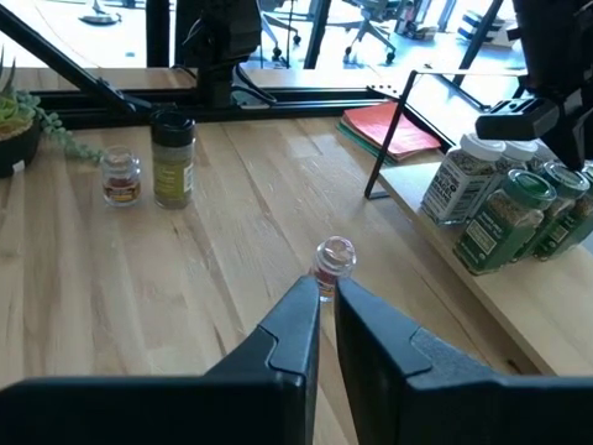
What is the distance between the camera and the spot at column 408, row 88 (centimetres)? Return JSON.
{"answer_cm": 46.0}
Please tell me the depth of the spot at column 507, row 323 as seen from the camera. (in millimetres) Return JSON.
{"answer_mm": 390}
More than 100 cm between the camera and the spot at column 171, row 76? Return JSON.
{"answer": false}
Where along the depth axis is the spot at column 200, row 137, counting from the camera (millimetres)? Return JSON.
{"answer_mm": 584}
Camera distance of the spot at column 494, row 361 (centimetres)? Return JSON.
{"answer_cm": 40.4}
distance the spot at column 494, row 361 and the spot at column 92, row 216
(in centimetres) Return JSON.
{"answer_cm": 44.8}
